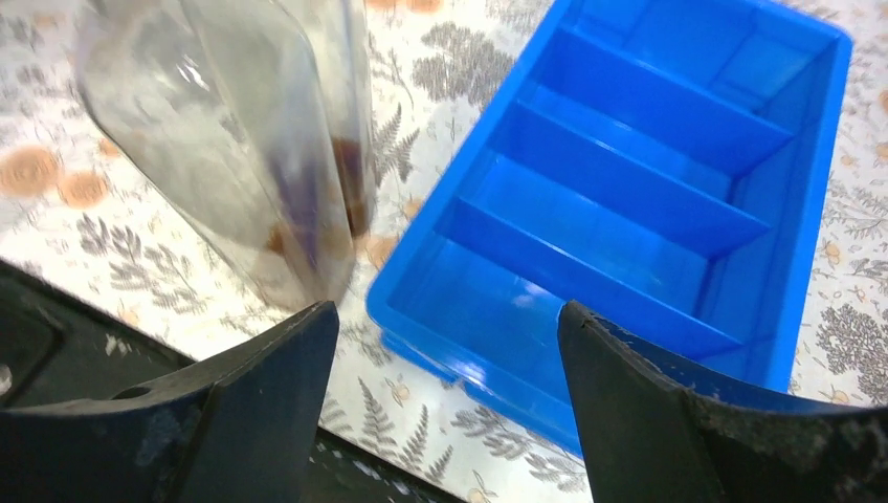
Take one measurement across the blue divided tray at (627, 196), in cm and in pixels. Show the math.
Real size ≈ 19.6 cm
Edges: (486, 111), (803, 303)
Size in pixels = √((803 − 486)² + (303 − 111)²) = 371 px
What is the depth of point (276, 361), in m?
0.099
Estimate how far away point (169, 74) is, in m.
0.116
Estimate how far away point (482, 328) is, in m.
0.293
